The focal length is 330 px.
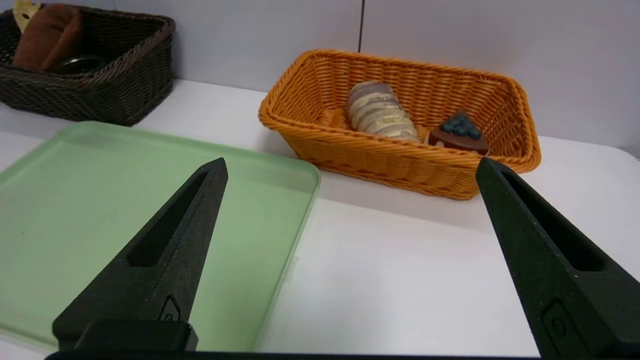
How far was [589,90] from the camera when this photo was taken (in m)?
0.426

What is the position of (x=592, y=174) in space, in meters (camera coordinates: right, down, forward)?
(0.359, -0.010, 0.427)

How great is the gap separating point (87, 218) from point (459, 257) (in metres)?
0.409

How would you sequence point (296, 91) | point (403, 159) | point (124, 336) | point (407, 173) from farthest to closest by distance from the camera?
point (296, 91) → point (407, 173) → point (403, 159) → point (124, 336)

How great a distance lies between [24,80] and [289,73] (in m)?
0.327

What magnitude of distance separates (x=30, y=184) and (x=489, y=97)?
600 millimetres

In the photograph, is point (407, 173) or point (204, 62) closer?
point (407, 173)

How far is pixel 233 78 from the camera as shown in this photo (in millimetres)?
568

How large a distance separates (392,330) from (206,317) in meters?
0.164

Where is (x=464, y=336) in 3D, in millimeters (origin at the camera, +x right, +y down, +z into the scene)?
(122, 133, 277)

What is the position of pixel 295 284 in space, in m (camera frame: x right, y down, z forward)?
(-0.026, 0.098, 0.311)

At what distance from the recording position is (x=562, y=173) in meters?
0.427

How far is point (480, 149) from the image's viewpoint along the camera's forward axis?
36.7 cm

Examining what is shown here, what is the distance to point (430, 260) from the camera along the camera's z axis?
0.331 metres

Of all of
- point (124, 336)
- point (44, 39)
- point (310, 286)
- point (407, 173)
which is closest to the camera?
point (124, 336)

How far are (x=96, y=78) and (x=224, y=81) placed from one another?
21.8cm

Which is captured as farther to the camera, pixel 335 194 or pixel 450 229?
pixel 335 194

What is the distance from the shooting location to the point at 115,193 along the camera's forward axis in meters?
0.390

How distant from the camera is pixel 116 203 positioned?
37.8 cm

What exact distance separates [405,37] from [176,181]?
357 mm

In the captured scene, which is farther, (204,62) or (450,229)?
(204,62)

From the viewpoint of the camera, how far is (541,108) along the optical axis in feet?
1.505

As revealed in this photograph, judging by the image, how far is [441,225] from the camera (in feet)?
1.192
